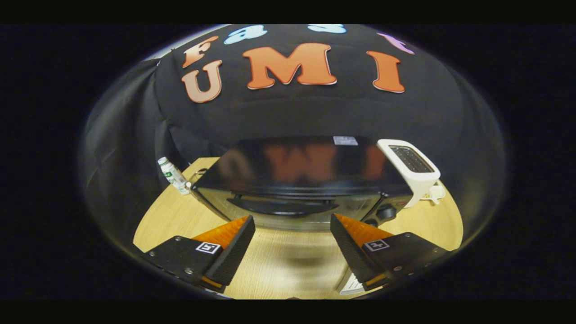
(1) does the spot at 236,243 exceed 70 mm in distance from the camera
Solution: yes
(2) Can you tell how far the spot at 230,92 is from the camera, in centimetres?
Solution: 59.9
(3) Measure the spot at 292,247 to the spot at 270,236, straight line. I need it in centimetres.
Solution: 6.4
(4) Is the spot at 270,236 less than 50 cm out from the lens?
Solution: yes
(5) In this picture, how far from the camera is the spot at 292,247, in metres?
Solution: 0.297
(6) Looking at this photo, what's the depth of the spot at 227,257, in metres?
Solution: 0.073
